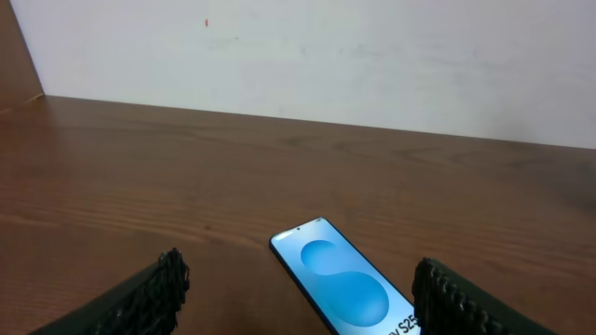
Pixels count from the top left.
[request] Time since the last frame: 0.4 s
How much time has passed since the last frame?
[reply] 0.4 seconds have passed since the last frame.
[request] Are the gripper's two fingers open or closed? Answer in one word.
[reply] Open
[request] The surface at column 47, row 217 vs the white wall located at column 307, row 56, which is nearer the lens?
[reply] surface at column 47, row 217
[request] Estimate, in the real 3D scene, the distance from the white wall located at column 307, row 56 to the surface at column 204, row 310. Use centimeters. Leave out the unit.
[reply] 45.0
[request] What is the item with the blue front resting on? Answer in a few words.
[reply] A brown wooden surface
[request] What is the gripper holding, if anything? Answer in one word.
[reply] Nothing
